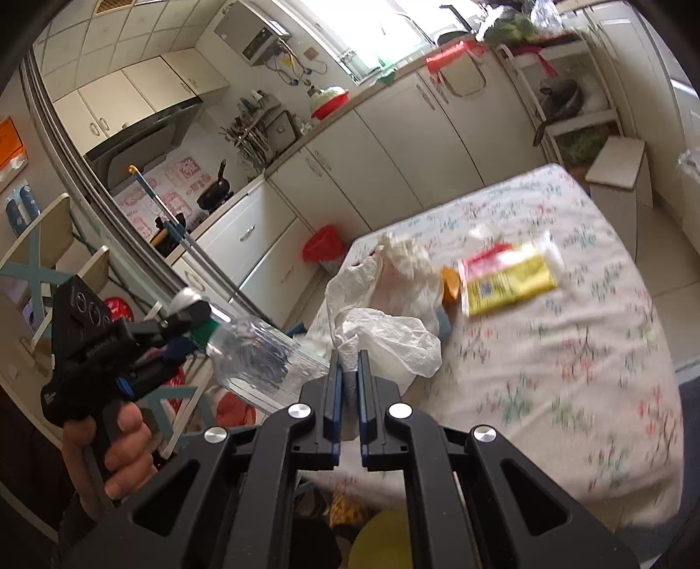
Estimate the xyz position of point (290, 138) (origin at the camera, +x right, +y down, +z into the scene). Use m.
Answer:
(-0.428, -1.119, 1.684)

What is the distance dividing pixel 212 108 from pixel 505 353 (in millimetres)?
2531

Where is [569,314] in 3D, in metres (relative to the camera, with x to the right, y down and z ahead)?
(0.204, 0.019, 0.189)

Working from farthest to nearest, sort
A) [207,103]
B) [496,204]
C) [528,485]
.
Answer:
[207,103], [496,204], [528,485]

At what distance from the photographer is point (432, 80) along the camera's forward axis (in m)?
0.846

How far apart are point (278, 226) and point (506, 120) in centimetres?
137.0

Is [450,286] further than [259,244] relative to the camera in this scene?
No

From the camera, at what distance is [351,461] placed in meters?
0.233

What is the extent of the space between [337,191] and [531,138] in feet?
3.560

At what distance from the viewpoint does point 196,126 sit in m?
1.679

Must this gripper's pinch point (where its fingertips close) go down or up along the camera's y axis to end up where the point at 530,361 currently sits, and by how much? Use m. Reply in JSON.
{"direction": "down", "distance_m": 0.022}

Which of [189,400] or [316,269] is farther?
[316,269]

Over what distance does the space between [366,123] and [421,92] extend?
31.9 cm

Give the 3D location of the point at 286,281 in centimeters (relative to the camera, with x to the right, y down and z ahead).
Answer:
(-36.5, -7.2, 152.8)

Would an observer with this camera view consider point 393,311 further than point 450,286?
No

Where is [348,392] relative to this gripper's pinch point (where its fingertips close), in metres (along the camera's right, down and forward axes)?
(-0.002, 0.006, -0.018)

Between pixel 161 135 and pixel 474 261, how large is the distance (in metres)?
1.945

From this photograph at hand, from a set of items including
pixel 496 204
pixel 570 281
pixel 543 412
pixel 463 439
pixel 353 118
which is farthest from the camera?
pixel 353 118

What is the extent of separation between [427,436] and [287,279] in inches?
59.93

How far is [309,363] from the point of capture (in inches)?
5.99

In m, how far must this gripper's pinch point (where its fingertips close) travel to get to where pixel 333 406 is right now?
0.042

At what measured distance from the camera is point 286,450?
63mm

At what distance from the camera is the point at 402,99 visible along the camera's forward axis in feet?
3.166

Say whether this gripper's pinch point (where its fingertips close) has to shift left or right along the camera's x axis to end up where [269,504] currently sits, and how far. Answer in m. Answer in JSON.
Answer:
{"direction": "left", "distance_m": 0.019}

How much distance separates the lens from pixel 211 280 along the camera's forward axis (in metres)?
1.209

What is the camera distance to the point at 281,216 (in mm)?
1592

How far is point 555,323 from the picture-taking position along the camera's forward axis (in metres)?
0.196
